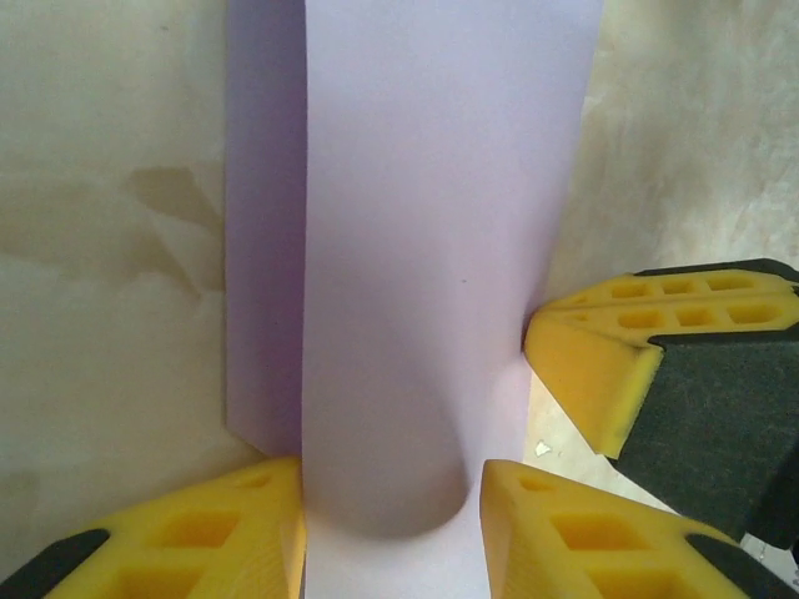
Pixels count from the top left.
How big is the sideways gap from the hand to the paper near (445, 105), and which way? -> 1.0 centimetres to the right
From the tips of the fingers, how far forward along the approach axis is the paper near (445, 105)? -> approx. 3.9 centimetres
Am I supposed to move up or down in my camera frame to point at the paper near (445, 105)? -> up
